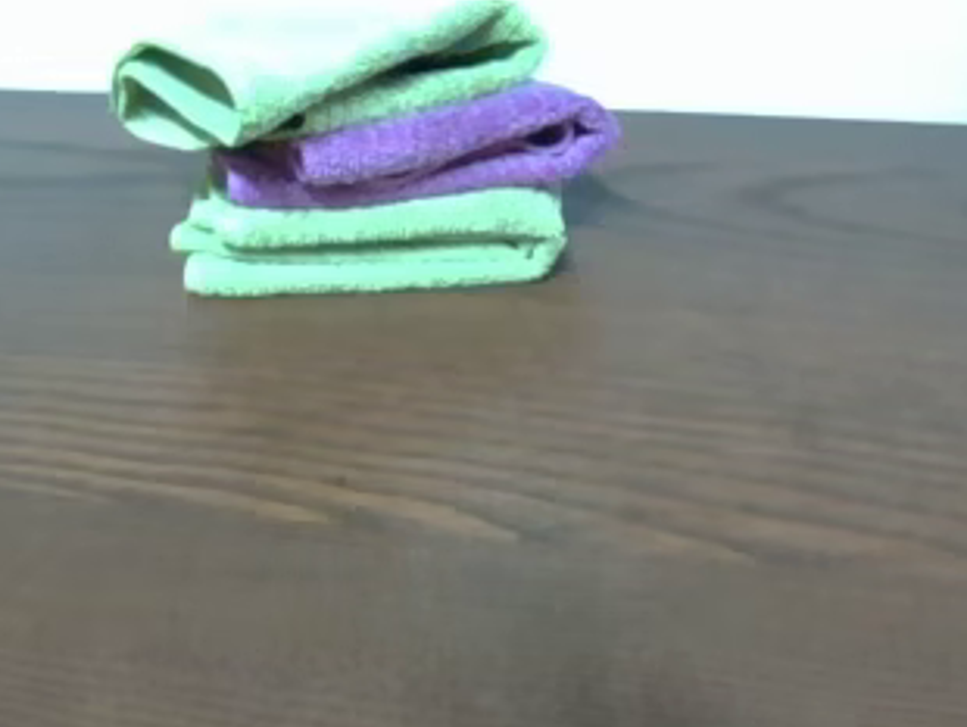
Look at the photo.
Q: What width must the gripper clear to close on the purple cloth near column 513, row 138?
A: 3.2cm
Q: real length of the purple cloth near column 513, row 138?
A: 16.2cm
